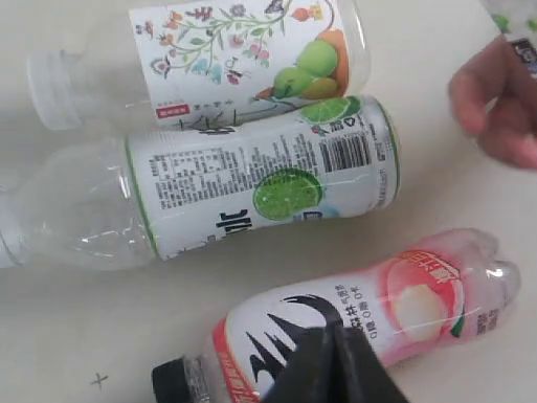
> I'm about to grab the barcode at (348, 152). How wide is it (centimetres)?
Approximately 1.6 centimetres.
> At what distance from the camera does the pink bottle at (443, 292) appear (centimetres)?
Approximately 28.0 centimetres.
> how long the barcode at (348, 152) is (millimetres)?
Approximately 25 millimetres.
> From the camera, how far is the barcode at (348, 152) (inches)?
Approximately 10.8 inches.
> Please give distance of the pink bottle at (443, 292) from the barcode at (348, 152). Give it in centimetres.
Approximately 9.2 centimetres.
